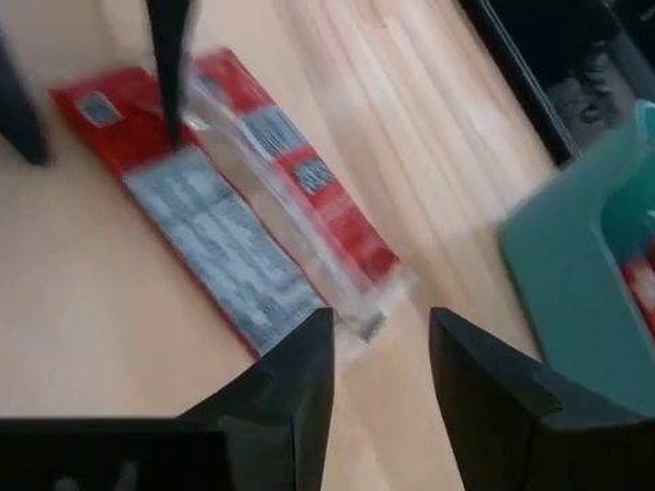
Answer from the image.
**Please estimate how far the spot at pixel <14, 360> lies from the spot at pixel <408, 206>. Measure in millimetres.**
Around 221 mm, point to point.

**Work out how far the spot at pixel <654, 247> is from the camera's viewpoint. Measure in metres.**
Looks like 0.282 m.

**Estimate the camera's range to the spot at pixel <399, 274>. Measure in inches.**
Approximately 10.3 in.

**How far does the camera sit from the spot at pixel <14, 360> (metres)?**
Depth: 0.152 m.

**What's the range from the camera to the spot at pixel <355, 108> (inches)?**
Somewhere near 12.0 in.

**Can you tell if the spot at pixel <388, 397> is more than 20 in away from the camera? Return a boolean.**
false

